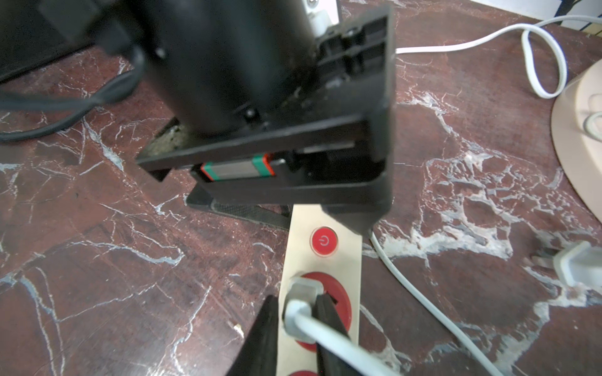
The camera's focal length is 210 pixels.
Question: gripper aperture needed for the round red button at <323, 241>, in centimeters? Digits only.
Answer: 1.6

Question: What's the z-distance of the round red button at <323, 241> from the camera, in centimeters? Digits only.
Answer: 12.2

